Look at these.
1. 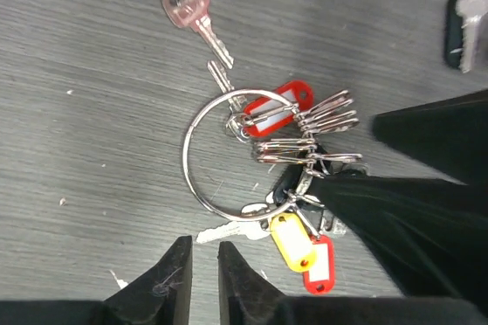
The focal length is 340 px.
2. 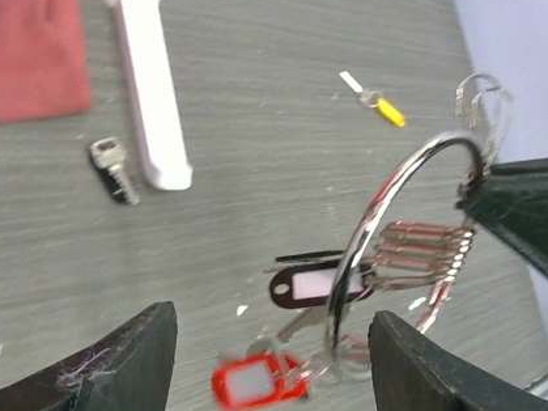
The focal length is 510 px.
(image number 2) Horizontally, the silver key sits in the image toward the left.
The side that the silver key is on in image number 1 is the right.
